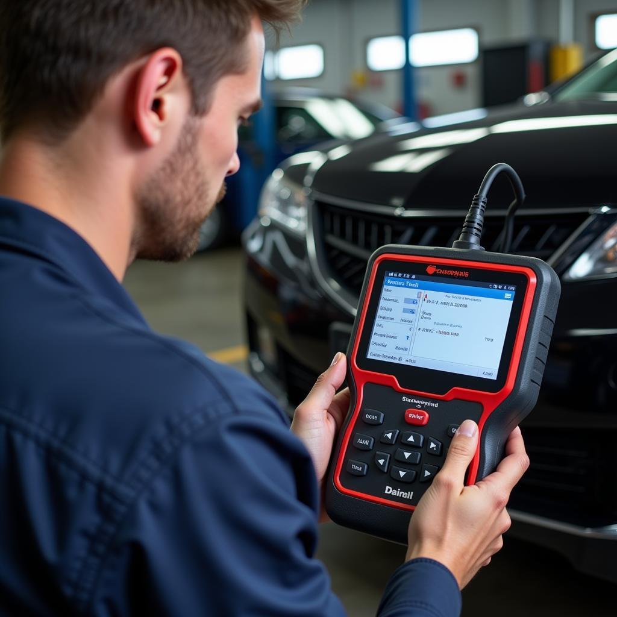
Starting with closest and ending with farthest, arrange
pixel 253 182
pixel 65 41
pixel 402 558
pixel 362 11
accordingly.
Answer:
pixel 65 41 < pixel 402 558 < pixel 253 182 < pixel 362 11

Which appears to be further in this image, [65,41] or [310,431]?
[310,431]

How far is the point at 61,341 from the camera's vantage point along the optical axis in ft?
2.04

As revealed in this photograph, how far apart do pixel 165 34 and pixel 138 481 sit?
38cm

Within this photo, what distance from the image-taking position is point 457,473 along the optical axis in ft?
3.06

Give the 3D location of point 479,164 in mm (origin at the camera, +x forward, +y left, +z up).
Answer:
(1634, -339, 286)

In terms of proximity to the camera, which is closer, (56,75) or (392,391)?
(56,75)

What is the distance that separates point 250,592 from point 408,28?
649cm

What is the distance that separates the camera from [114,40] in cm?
69

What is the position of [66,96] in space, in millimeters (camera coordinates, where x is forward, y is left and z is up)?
(701, 206, 180)

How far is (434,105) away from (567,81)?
1143 cm

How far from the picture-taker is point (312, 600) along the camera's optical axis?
65 cm

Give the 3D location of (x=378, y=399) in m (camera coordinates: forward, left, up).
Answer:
(1.11, -0.09, -0.12)

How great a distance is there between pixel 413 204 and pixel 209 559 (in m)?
1.19

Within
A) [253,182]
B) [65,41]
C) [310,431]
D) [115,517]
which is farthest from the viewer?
[253,182]

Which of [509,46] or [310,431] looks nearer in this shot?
[310,431]

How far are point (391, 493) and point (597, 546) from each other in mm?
597

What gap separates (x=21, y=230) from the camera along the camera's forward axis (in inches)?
26.8

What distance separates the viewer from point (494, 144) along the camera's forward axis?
170 centimetres

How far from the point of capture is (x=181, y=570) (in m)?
0.58

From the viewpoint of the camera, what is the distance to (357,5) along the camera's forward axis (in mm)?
13992

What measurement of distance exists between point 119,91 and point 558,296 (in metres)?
0.62

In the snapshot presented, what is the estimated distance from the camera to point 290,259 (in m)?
1.97
